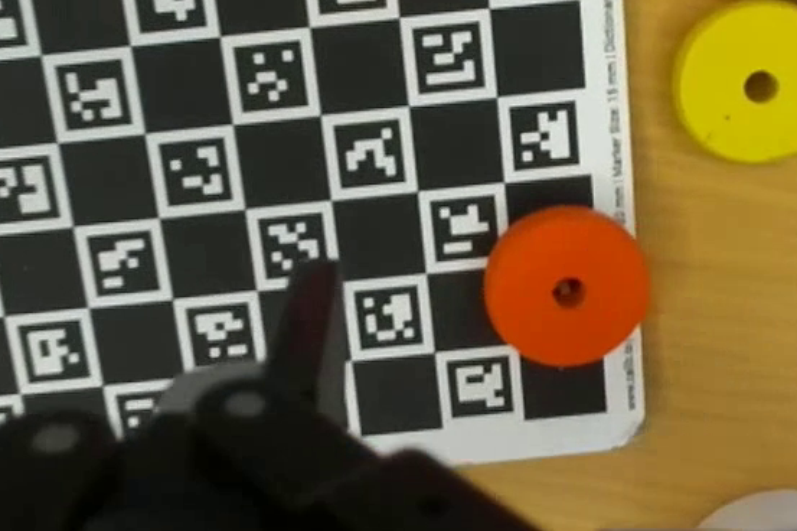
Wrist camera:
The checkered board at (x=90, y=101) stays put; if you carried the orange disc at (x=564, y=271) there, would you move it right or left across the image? left
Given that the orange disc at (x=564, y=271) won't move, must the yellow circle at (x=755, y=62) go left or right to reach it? left
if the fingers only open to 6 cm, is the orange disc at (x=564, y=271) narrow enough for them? Yes
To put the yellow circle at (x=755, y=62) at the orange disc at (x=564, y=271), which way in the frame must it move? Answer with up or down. down
